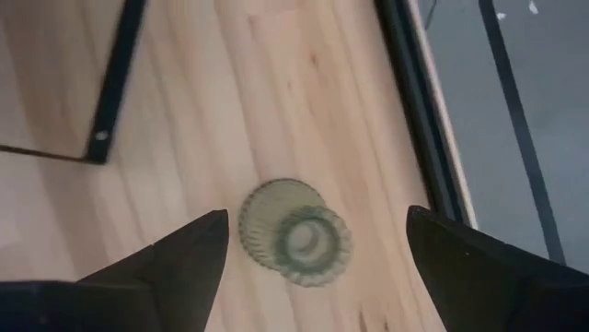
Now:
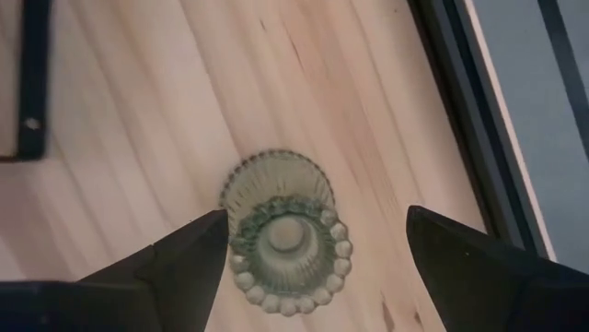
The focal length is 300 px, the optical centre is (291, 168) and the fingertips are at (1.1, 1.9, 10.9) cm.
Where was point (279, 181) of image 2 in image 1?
[289, 202]
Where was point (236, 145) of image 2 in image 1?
[258, 172]
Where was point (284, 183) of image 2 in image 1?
[293, 205]
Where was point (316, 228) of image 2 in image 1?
[326, 232]
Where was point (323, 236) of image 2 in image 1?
[331, 238]
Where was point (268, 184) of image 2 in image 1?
[281, 204]
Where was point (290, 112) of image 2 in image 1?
[302, 151]
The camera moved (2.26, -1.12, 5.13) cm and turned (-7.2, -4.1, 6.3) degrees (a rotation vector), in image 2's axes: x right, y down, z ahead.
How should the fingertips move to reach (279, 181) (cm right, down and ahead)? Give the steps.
Match in image 1: (289, 202)
Lens distortion: small
Corrected for the turn = (289, 202) rotated by (7.2, 4.1, -6.3) degrees = (312, 163)
Shift in x = 312 - 279 = 33 px
Pixels from centre = 312 - 291 = 21 px
Depth = (focal length * move right - pixels from centre * move ahead) / shift = (300 * 2.26 - 21 * 5.13) / 33 = (678 - 107.73) / 33 = 570.27 / 33 = 17.3 cm
Right of the camera = (x - centre x) * depth / focal length = (279 - 291) * 17.3 / 300 = -0.7 cm
Down from the camera = (y - centre y) * depth / focal length = (181 - 168) * 17.3 / 300 = 0.7 cm
From the fingertips = (right, down, depth) - fingertips = (-0.7, 0.7, 17.3) - (1.1, 1.9, 10.9) = (-1.8, -1.2, 6.4) cm
If I closed now, would that point be between the fingertips? no
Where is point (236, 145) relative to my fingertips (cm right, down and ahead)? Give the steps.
Match in image 1: (258, 172)
Lens distortion: small
Corrected for the turn = (258, 172) rotated by (7.2, 4.1, -6.3) degrees = (278, 137)
Shift in x = 278 - 236 = 42 px
Pixels from centre = 278 - 291 = -13 px
Depth = (focal length * move right - pixels from centre * move ahead) / shift = (300 * 2.26 - (-13) * 5.13) / 42 = (678 - (-66.69)) / 42 = 744.69 / 42 = 17.7 cm
Right of the camera = (x - centre x) * depth / focal length = (236 - 291) * 17.7 / 300 = -3.2 cm
Down from the camera = (y - centre y) * depth / focal length = (145 - 168) * 17.7 / 300 = -1.4 cm
From the fingertips = (right, down, depth) - fingertips = (-3.2, -1.4, 17.7) - (1.1, 1.9, 10.9) = (-4.3, -3.3, 6.8) cm
If I closed now, would that point be between the fingertips? no
